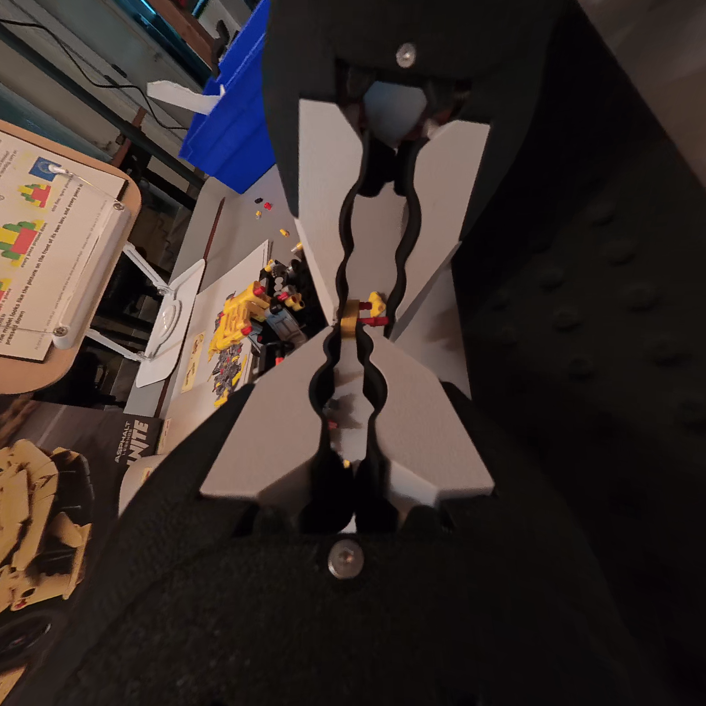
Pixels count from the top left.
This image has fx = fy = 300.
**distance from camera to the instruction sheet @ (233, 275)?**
about 42.1 cm

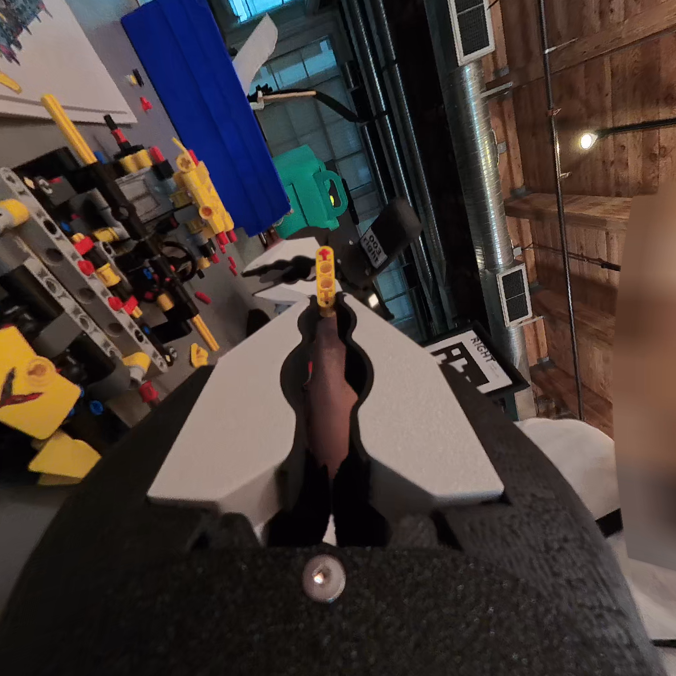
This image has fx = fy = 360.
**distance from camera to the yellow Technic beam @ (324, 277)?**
about 14.3 cm

